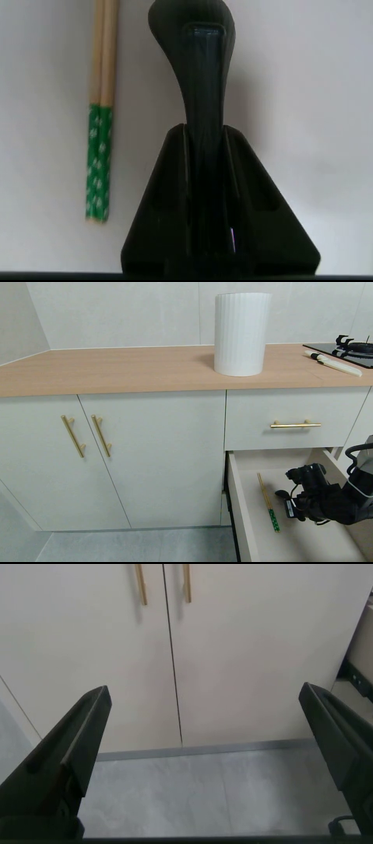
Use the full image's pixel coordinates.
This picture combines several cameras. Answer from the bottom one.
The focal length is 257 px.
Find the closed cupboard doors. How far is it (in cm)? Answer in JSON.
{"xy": [252, 638], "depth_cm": 56.4}
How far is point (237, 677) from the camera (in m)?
0.637
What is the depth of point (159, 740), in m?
0.790
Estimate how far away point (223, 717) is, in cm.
73.9
